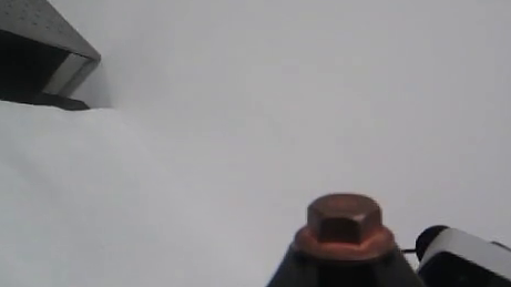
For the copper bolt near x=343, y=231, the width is 0.6 in.
